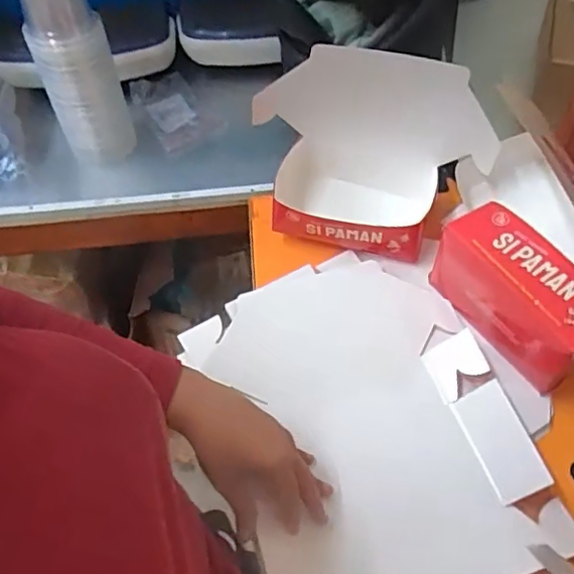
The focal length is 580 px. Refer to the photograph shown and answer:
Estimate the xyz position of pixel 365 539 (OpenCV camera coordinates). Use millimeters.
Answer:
(73, 234, 521)

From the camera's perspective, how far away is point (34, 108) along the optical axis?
90.6cm

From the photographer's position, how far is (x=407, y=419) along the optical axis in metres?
0.580

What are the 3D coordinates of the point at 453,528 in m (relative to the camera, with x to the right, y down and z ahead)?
(0.154, 0.223, 0.514)

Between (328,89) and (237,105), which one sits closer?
(328,89)

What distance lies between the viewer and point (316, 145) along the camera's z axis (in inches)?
27.97

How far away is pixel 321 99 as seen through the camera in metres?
0.656

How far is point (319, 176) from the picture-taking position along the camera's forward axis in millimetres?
748

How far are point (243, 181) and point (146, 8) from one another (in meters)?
0.314

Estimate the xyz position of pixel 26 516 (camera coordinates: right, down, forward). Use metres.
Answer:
(-0.106, 0.094, 0.239)

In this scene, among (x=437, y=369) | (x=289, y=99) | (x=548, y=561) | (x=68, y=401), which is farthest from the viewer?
(x=289, y=99)

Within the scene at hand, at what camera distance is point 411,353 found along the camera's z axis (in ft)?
1.999

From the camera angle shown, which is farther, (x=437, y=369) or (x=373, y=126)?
(x=373, y=126)

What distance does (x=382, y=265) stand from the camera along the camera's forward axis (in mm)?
678

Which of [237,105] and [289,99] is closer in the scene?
[289,99]

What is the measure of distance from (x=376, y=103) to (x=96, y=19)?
352 millimetres

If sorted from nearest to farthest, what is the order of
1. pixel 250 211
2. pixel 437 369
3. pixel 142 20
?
pixel 437 369, pixel 250 211, pixel 142 20

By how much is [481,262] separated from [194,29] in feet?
1.894

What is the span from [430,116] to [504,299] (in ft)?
0.735

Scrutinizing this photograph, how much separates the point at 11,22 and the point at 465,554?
0.844 m

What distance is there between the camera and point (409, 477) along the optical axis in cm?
54.9

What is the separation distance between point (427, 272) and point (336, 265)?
106mm

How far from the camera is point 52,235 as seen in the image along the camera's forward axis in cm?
81.5
